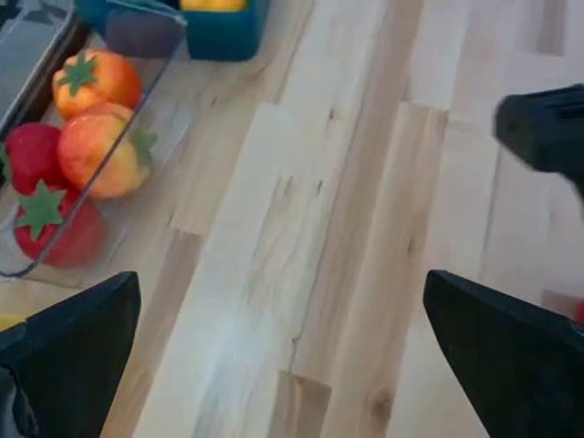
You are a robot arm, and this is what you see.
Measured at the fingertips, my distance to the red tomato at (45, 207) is 0.254 metres.
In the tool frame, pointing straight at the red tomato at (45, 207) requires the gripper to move down.
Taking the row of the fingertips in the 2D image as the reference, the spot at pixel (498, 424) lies below it.
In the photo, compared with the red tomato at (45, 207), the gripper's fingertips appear lower.
